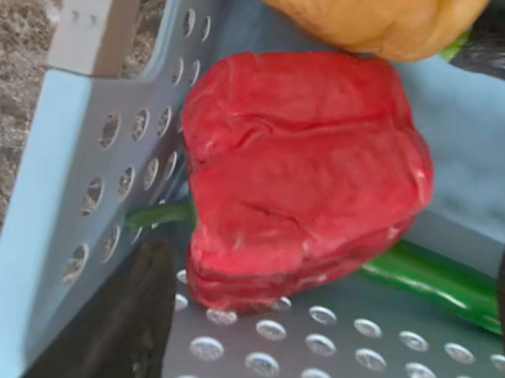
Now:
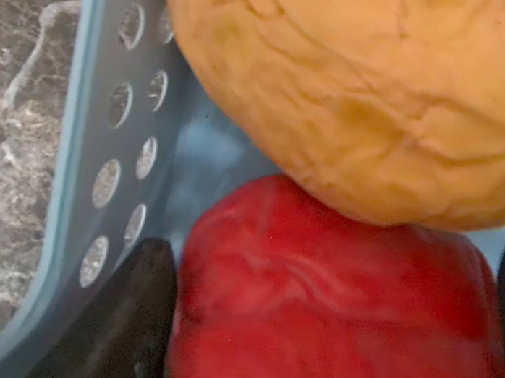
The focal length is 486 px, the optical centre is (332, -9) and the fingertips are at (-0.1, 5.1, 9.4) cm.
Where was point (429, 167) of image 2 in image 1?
out of view
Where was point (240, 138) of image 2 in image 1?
[259, 21]
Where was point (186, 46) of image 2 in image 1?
out of view
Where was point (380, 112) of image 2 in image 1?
out of view
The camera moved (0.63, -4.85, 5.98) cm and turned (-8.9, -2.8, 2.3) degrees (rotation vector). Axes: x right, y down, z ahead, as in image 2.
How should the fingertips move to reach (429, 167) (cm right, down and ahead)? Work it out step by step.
In image 1: out of view, so can't triangulate
Estimated depth ~ 7.8 cm
Right of the camera ~ 1.6 cm
Down from the camera ~ 2.6 cm
From the fingertips = (right, down, depth) - fingertips = (1.6, 2.6, 7.8) - (-0.1, 5.1, 9.4) = (1.7, -2.5, -1.6) cm
Would the fingertips close on that exact spot? no
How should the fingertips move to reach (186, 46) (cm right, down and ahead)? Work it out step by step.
In image 1: out of view, so can't triangulate
Estimated depth ~ 9.5 cm
Right of the camera = (x - centre x) * depth / focal length = (186 - 332) * 9.5 / 486 = -2.9 cm
Down from the camera = (y - centre y) * depth / focal length = (46 - (-9)) * 9.5 / 486 = 1.1 cm
From the fingertips = (right, down, depth) - fingertips = (-2.9, 1.1, 9.5) - (-0.1, 5.1, 9.4) = (-2.8, -4.0, 0.1) cm
Would the fingertips close on that exact spot? no
